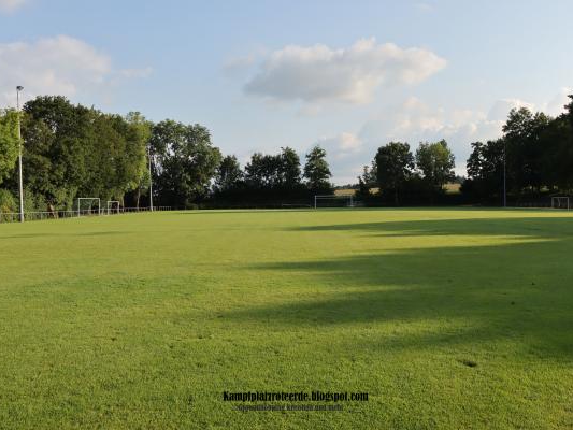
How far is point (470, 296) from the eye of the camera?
26.0ft

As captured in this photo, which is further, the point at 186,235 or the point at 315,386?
the point at 186,235

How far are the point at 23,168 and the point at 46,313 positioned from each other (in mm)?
49136

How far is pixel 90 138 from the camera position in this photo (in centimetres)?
6142

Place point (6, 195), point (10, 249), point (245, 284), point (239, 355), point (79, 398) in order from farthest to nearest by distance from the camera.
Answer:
point (6, 195) → point (10, 249) → point (245, 284) → point (239, 355) → point (79, 398)

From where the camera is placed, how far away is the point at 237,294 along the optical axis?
8.40 metres

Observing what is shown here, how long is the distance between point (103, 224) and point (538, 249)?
3152 centimetres

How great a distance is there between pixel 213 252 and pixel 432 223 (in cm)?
1793

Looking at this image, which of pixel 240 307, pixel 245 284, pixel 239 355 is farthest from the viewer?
pixel 245 284

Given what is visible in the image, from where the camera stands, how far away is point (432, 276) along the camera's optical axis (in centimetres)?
991

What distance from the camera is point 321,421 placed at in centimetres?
376

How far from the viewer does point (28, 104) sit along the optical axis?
5849cm

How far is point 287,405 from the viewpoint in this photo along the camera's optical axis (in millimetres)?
4035

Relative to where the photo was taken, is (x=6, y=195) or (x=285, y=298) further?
(x=6, y=195)

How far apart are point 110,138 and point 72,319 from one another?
66041 millimetres

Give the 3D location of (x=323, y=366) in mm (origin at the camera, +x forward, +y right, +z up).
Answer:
(4803, 338, -1396)

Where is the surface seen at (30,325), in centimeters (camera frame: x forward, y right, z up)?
(655, -319, -138)

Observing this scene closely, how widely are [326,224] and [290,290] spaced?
23124mm

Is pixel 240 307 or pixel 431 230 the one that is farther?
pixel 431 230

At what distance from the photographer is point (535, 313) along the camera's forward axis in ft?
21.9

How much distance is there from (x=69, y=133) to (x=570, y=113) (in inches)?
2475

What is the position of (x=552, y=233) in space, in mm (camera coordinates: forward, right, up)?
(20333, 10470, -744)

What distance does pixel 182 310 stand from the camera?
287 inches
